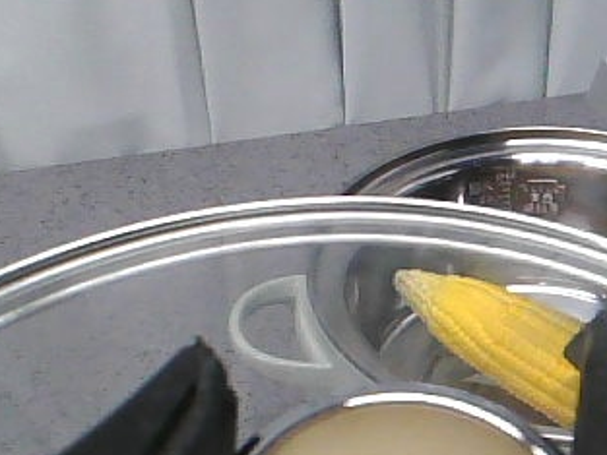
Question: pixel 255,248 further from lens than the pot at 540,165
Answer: no

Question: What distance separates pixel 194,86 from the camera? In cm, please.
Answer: 78.2cm from the camera.

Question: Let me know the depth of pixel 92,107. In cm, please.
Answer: Maybe 78.5cm.

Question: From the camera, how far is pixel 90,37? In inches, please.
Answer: That's 29.5in.

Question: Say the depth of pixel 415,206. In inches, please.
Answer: It's about 8.3in away.

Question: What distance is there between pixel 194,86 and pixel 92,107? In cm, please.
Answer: Somewhere around 8.2cm.

